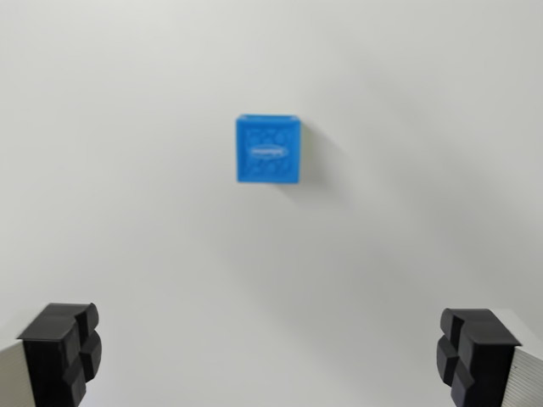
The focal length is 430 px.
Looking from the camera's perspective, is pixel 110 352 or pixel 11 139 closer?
pixel 11 139

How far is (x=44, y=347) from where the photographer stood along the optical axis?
0.287 ft

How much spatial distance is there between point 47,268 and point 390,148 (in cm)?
40.8

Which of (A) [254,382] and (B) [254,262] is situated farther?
(A) [254,382]

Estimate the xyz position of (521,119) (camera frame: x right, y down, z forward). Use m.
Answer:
(0.255, -0.089, 0.454)

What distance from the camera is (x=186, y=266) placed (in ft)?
1.626

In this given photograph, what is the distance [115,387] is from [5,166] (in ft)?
0.962

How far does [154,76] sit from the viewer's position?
0.440 m

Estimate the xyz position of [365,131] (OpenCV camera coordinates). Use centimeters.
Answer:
(9.2, -7.8, 45.6)

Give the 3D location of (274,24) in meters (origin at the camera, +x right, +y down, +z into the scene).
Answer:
(-0.004, -0.179, 0.427)

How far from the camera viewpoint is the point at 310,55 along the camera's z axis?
1.429 ft

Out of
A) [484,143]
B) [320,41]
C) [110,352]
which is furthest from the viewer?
[110,352]

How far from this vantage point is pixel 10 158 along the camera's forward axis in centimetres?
45.9

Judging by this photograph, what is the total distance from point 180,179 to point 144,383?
0.872 ft

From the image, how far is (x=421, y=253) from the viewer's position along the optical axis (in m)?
0.494

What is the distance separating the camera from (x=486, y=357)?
8.9 cm

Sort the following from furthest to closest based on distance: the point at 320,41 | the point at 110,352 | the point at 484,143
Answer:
the point at 110,352, the point at 484,143, the point at 320,41

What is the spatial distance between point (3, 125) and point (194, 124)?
0.648 ft

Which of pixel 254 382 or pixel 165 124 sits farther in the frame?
pixel 254 382

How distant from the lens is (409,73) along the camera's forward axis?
44.0 cm

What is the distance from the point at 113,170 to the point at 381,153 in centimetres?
28.9

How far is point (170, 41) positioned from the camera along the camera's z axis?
1.413 ft

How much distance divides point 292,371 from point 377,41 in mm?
393
